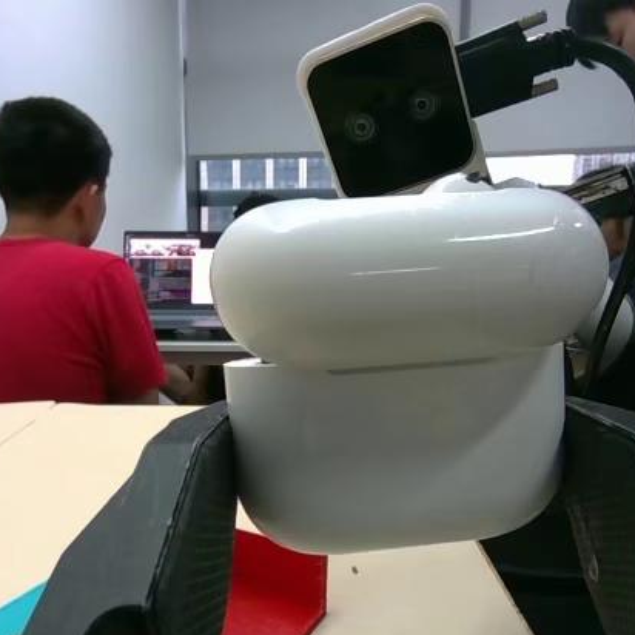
> What depth would a depth sensor at the camera report for the white case @ column 393, row 387? No need to be exact.
3 inches.
> For a two-finger grasp, how wide is the white case @ column 393, row 387? No need to be exact.
2 inches.
